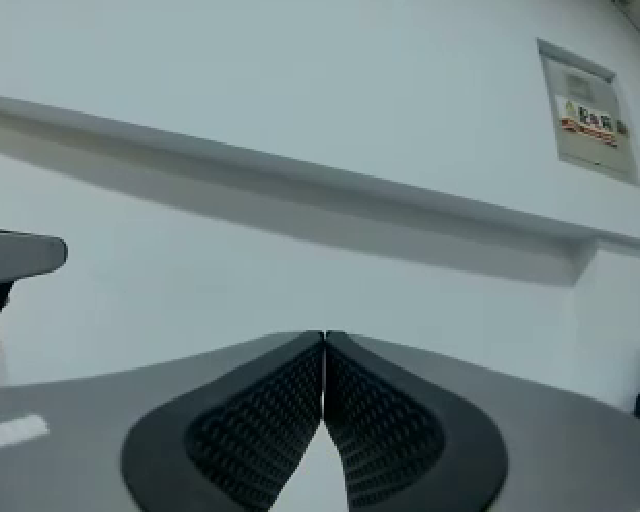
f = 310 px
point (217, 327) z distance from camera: 79cm
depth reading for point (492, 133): 75cm
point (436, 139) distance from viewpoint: 74cm
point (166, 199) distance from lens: 83cm
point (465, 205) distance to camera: 77cm
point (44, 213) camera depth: 78cm
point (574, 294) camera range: 87cm
